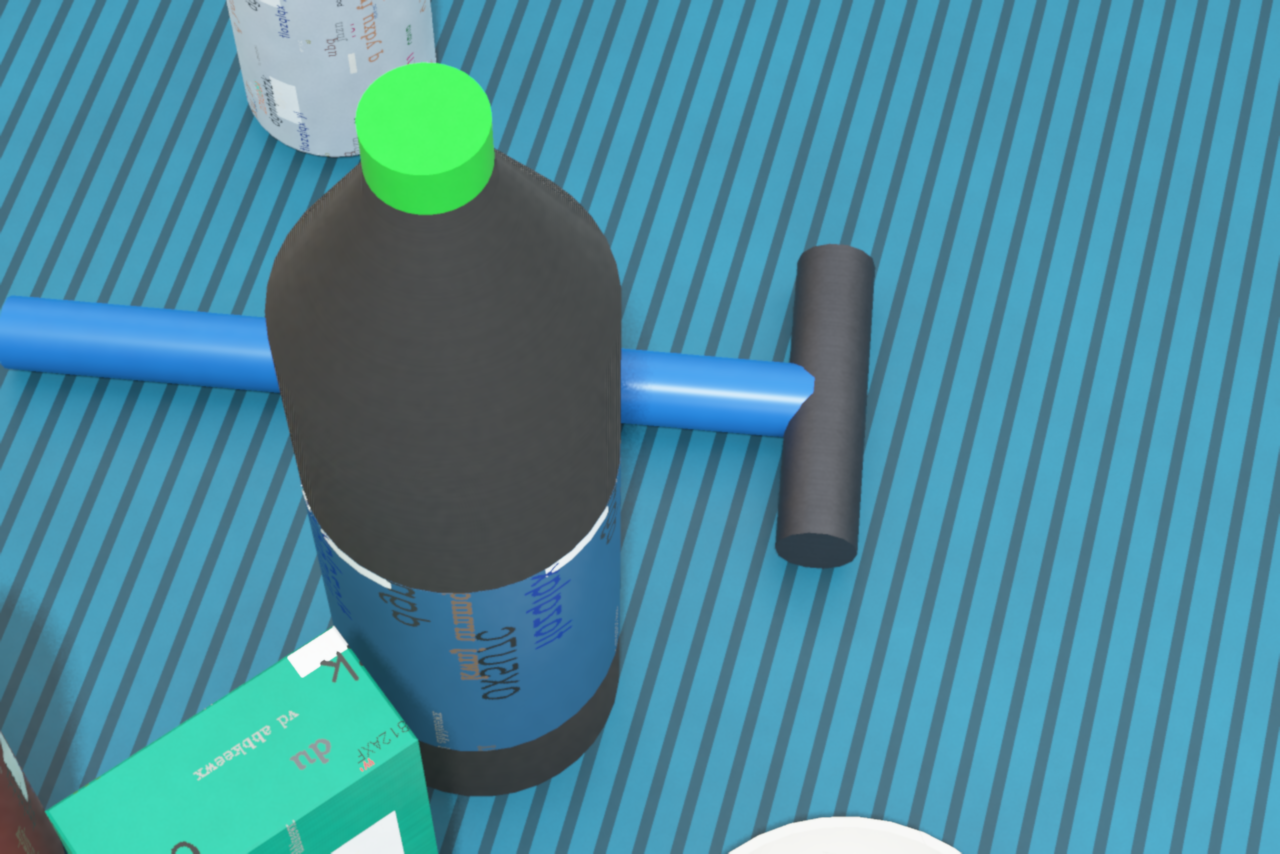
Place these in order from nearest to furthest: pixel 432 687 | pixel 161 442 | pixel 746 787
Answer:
pixel 432 687, pixel 746 787, pixel 161 442

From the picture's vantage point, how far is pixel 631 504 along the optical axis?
2.906 feet

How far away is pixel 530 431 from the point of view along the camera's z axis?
0.634 meters

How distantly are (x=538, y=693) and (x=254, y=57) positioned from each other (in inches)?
10.42

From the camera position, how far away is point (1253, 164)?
3.124 ft

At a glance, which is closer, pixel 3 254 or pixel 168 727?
pixel 168 727

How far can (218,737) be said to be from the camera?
66.1 cm

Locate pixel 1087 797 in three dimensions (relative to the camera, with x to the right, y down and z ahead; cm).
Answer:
(14.2, 11.7, 83.9)

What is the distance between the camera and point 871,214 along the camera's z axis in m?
0.941

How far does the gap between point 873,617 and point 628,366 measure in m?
0.116

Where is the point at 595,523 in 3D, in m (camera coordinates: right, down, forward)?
(-0.012, 0.026, 0.710)

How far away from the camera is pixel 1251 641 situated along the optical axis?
0.864 meters

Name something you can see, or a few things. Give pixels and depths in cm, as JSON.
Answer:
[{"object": "bottle", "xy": [459, 433], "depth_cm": 62.8}]

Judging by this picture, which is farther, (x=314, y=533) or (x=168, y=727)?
(x=168, y=727)

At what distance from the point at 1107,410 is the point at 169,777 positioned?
38.3cm

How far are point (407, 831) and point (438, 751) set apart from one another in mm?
98

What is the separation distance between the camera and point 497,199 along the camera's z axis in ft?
1.981

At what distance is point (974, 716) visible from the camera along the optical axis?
0.851m
